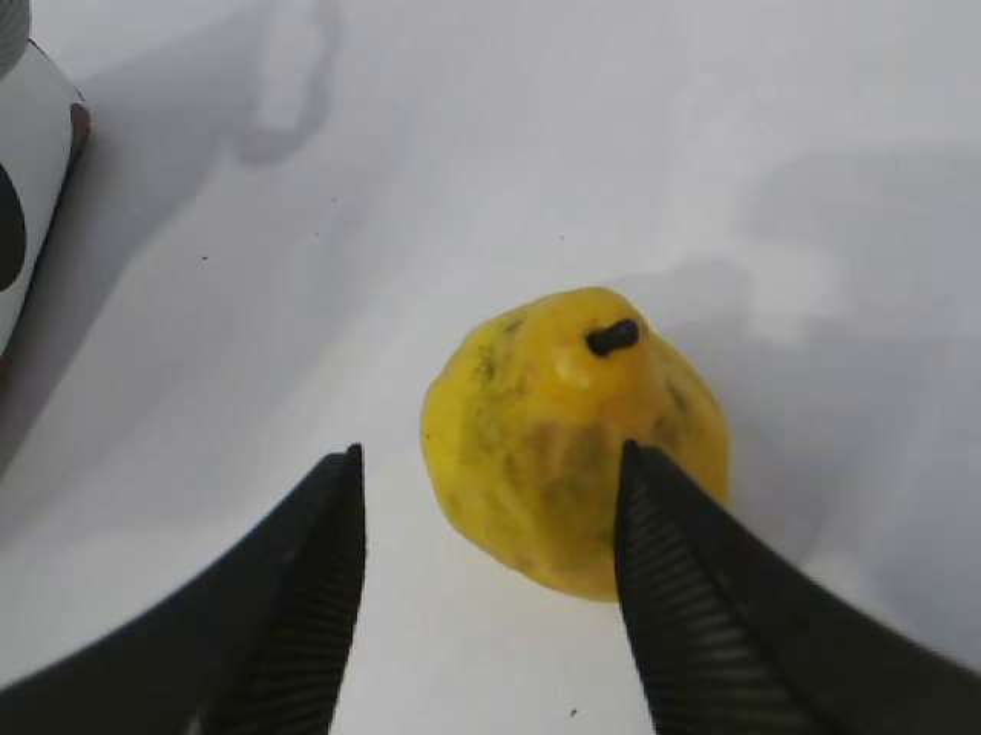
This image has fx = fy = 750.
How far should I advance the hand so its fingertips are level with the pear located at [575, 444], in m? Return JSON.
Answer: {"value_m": 0.022}
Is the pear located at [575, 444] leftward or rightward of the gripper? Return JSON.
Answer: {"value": "right"}
